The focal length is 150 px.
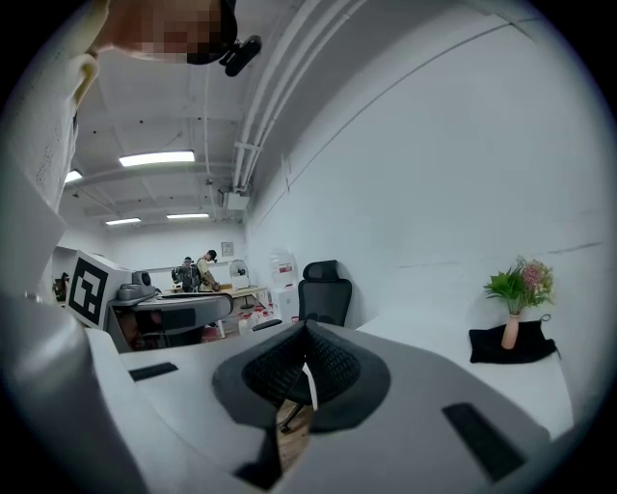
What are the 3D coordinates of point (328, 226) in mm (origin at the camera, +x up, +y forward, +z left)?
(195, 1179, -163)

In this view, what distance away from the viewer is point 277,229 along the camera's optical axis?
2.195 m

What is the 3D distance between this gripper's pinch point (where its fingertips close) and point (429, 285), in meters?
0.747

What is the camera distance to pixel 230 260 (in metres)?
4.905

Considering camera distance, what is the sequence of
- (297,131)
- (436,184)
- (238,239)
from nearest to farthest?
(436,184), (297,131), (238,239)

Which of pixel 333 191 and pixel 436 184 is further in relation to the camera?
pixel 333 191

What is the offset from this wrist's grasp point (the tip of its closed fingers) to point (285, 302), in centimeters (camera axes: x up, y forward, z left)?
(-53.6, 146.6, 24.6)

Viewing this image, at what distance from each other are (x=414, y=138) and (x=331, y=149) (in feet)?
2.246

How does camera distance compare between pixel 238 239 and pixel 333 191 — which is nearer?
pixel 333 191

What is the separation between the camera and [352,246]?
3.208ft

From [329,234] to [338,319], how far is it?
0.652 metres

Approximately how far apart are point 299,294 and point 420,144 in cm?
131.5

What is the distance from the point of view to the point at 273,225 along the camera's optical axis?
7.629ft

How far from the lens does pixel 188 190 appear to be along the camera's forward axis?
2967 millimetres

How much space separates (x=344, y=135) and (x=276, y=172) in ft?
4.862

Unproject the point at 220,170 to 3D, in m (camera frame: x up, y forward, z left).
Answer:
(1.707, 2.615, 1.885)

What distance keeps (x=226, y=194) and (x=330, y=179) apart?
109.24 inches

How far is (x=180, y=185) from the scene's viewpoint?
2684 millimetres

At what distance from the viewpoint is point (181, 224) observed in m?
4.161

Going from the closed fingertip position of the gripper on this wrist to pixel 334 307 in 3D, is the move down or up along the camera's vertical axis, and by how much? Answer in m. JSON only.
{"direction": "down", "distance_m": 0.354}

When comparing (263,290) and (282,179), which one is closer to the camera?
(282,179)

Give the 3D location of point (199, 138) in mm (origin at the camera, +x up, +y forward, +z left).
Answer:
(1945, 1807, 1903)

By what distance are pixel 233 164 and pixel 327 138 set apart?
2116mm

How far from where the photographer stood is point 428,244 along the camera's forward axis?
1.851ft

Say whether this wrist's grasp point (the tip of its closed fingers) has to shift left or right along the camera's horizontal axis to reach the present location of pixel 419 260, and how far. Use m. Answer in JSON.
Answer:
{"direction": "right", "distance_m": 0.546}

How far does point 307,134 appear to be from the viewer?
1.328m

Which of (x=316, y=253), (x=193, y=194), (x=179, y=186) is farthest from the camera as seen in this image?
(x=193, y=194)
